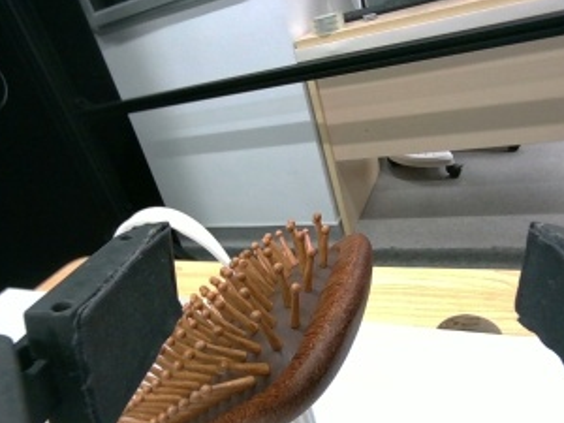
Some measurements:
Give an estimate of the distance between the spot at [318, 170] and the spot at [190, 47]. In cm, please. 59.2cm
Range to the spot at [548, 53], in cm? 101.9cm
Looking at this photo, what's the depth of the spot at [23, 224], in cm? 139.1cm
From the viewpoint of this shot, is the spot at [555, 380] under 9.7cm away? No
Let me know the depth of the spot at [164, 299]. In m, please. 0.091m
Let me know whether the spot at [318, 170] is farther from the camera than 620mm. Yes
